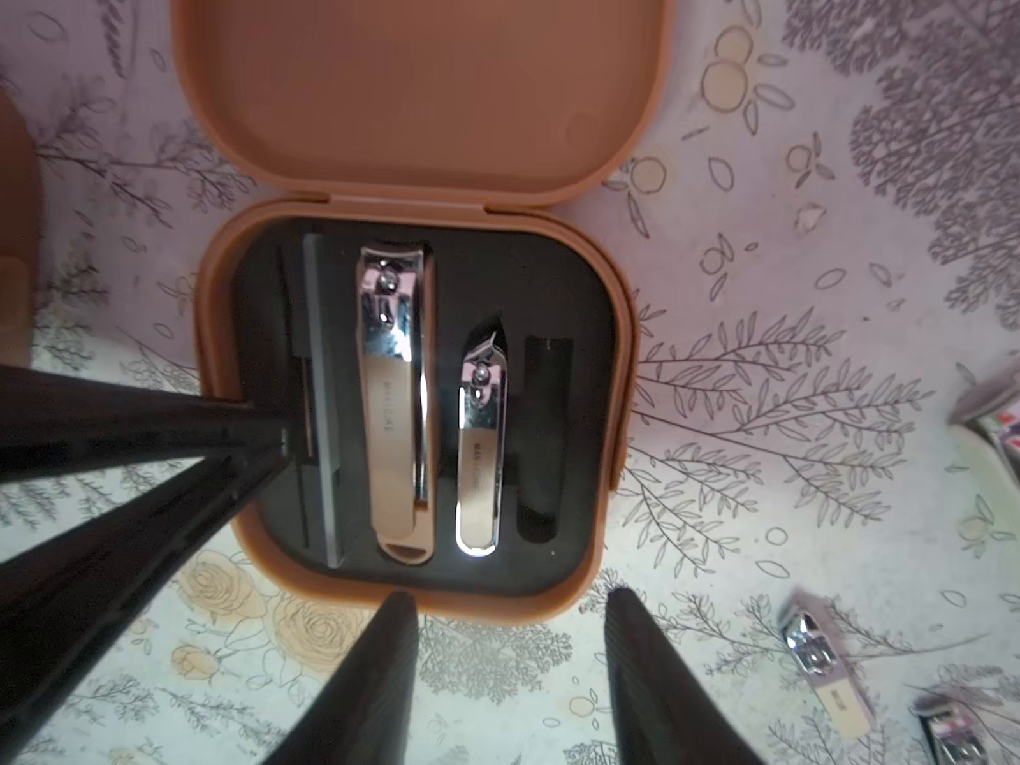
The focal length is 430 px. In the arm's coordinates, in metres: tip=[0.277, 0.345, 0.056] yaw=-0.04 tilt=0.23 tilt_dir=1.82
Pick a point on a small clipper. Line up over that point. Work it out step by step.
Small clipper: at (480, 451)
Where the gripper would land: (518, 531)
Gap right in the picture ~ -0.011 m
Gap up in the picture ~ 0.026 m
Picture right, in the arm's axes = (cos(yaw), sin(yaw)) = (cos(-0.04), sin(-0.04)) = (0.999, -0.040)
Picture up, in the arm's axes = (-sin(yaw), cos(yaw)) = (0.040, 0.999)
Move = gap right * picture right + gap up * picture up = -0.011 * (0.999, -0.040) + 0.026 * (0.040, 0.999) = (-0.010, 0.026) m
Target = tip + move = (0.277, 0.345) + (-0.010, 0.026) = (0.267, 0.371) m
Distance to move = sqrt((-0.010)**2 + 0.026**2) = 0.028 m
Lined up already (within 0.02 m)? 0.028 >= 0.02, so no
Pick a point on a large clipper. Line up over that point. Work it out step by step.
Large clipper: at (396, 398)
Where the gripper would land: (518, 531)
Gap right in the picture ~ -0.032 m
Gap up in the picture ~ 0.040 m
Picture right, in the arm's axes = (cos(yaw), sin(yaw)) = (cos(-0.04), sin(-0.04)) = (0.999, -0.040)
Picture up, in the arm's axes = (-sin(yaw), cos(yaw)) = (0.040, 0.999)
Move = gap right * picture right + gap up * picture up = -0.032 * (0.999, -0.040) + 0.040 * (0.040, 0.999) = (-0.030, 0.041) m
Target = tip + move = (0.277, 0.345) + (-0.030, 0.041) = (0.247, 0.386) m
Distance to move = sqrt((-0.030)**2 + 0.041**2) = 0.051 m
Lined up already (within 0.02 m)? 0.051 >= 0.02, so no
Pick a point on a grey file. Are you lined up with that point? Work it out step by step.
Grey file: at (321, 398)
Where the gripper would land: (518, 531)
Gap right in the picture ~ -0.054 m
Gap up in the picture ~ 0.039 m
Picture right, in the arm's axes = (cos(yaw), sin(yaw)) = (cos(-0.04), sin(-0.04)) = (0.999, -0.040)
Picture up, in the arm's axes = (-sin(yaw), cos(yaw)) = (0.040, 0.999)
Move = gap right * picture right + gap up * picture up = -0.054 * (0.999, -0.040) + 0.039 * (0.040, 0.999) = (-0.052, 0.041) m
Target = tip + move = (0.277, 0.345) + (-0.052, 0.041) = (0.225, 0.386) m
Distance to move = sqrt((-0.052)**2 + 0.041**2) = 0.066 m
Lined up (within 0.02 m)? 0.066 >= 0.02, so no
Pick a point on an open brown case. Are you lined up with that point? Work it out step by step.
Open brown case: at (421, 100)
Where the gripper would land: (518, 531)
Gap right in the picture ~ -0.024 m
Gap up in the picture ~ 0.106 m
Picture right, in the arm's axes = (cos(yaw), sin(yaw)) = (cos(-0.04), sin(-0.04)) = (0.999, -0.040)
Picture up, in the arm's axes = (-sin(yaw), cos(yaw)) = (0.040, 0.999)
Move = gap right * picture right + gap up * picture up = -0.024 * (0.999, -0.040) + 0.106 * (0.040, 0.999) = (-0.020, 0.107) m
Target = tip + move = (0.277, 0.345) + (-0.020, 0.107) = (0.257, 0.452) m
Distance to move = sqrt((-0.020)**2 + 0.107**2) = 0.109 m
Lined up (within 0.02 m)? 0.109 >= 0.02, so no
